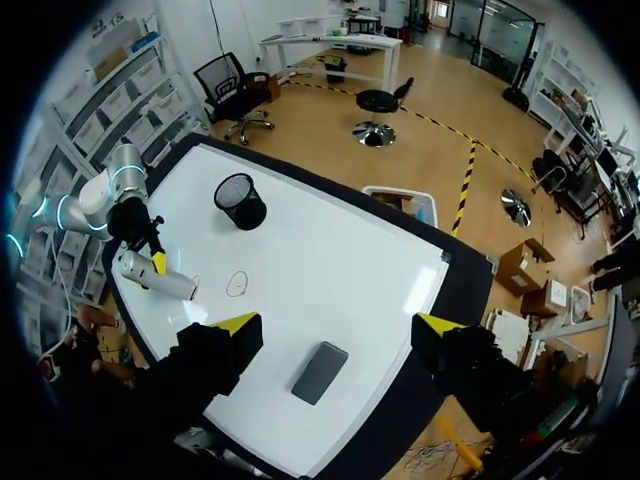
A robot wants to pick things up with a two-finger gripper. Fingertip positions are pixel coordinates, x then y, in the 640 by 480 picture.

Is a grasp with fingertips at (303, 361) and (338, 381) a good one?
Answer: Yes

